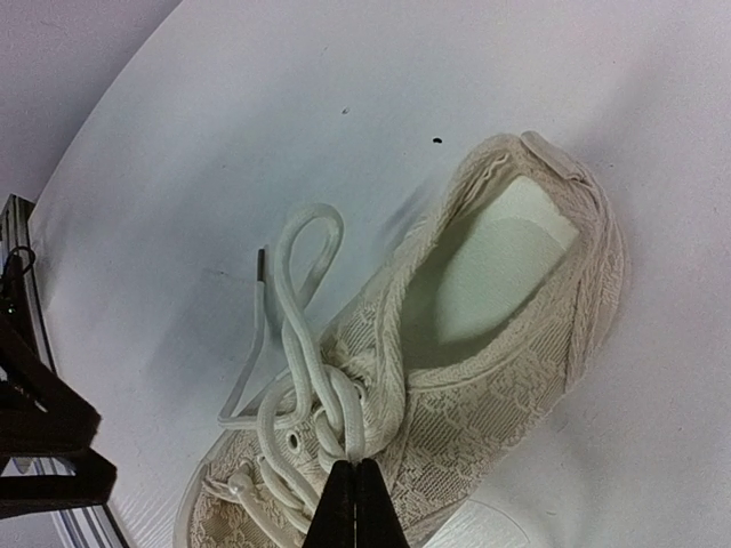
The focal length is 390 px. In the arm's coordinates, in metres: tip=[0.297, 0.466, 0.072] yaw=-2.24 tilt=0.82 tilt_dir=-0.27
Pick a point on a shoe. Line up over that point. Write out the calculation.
Shoe: pixel (481, 322)
Where the gripper would land: (380, 462)
Gap right in the image ≈ 0.025 m
Gap up in the image ≈ 0.047 m
Image right, in the arm's axes = (cos(yaw), sin(yaw)) = (cos(-2.24), sin(-2.24)) = (-0.620, -0.784)
Image up, in the arm's axes = (-sin(yaw), cos(yaw)) = (0.784, -0.620)
Move = gap right × image right + gap up × image up = 0.025 × (-0.620, -0.784) + 0.047 × (0.784, -0.620) = (0.021, -0.049) m
Target = tip + move = (0.297, 0.466) + (0.021, -0.049) = (0.318, 0.417) m
Distance to move = √(0.021² + (-0.049)²) = 0.053 m
Already lined up (within 0.02 m)? 0.053 ≥ 0.02, so no
